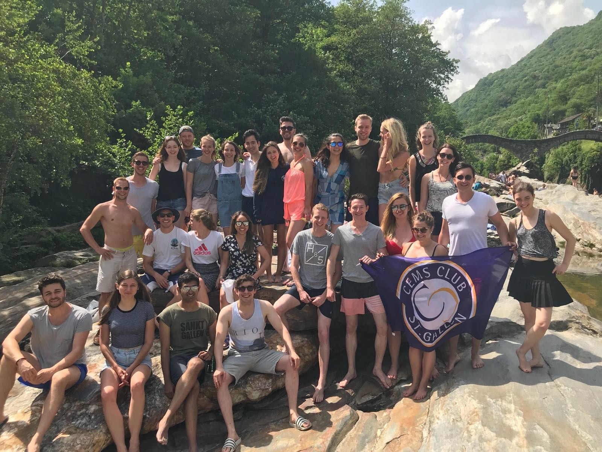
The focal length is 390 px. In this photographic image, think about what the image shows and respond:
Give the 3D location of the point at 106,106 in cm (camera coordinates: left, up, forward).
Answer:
(695, 427, 1396)

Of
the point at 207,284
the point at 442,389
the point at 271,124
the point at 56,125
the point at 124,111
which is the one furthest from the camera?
the point at 271,124

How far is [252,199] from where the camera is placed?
7.02 m

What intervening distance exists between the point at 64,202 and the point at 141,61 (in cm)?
778

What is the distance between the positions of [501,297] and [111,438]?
658cm

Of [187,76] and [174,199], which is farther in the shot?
[187,76]

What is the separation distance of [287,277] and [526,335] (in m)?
3.86

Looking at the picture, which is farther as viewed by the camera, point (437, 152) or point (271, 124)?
point (271, 124)

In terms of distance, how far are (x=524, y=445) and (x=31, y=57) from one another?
41.0ft

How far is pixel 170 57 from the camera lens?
21844 mm

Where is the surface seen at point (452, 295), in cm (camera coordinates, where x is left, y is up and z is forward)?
(-194, -90, 502)

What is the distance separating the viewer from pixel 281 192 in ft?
22.0

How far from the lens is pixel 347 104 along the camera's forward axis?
25.2 m

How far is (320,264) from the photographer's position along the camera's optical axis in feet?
18.5

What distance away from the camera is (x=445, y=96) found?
116ft

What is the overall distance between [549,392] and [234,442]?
3.72m

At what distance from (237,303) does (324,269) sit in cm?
133

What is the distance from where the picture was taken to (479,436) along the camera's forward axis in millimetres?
4074

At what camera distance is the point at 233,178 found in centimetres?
698

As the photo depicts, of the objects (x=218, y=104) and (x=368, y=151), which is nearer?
(x=368, y=151)

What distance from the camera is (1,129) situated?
8992 mm

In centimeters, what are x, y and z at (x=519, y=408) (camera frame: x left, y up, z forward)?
(-240, -200, 428)

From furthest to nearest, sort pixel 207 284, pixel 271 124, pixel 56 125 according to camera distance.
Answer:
pixel 271 124
pixel 56 125
pixel 207 284
